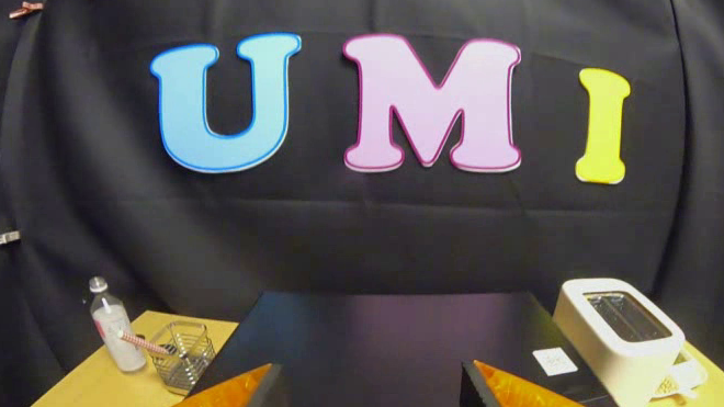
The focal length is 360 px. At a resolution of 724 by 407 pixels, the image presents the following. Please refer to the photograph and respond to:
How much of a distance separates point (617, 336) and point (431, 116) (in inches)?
21.49

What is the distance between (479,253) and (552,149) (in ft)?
0.995

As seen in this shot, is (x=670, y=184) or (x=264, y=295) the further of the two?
(x=670, y=184)

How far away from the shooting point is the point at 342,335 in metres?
0.306

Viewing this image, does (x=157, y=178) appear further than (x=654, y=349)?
Yes

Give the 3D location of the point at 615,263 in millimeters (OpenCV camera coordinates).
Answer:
(634, 163, 724)

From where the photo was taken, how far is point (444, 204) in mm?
708

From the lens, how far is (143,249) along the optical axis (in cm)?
70.4

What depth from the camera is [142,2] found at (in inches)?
23.72

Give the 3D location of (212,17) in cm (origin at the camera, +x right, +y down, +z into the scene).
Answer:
(-32.4, -46.6, 62.8)

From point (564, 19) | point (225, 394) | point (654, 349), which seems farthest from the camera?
point (564, 19)

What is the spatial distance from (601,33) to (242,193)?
942 millimetres

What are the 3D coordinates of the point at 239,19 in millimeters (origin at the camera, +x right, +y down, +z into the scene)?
(-259, -450, 635)

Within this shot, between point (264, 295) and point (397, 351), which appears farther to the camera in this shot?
point (264, 295)

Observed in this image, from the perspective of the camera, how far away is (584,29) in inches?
24.94

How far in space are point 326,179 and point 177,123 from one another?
0.352 m

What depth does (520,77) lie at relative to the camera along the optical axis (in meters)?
0.660

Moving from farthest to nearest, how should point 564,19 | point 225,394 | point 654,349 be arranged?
point 564,19 > point 654,349 > point 225,394

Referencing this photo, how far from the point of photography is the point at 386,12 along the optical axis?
0.638 metres

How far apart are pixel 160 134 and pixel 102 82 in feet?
0.791

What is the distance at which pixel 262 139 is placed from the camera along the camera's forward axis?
2.262ft

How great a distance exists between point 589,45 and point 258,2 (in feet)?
2.459

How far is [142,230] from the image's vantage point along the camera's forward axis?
27.42 inches
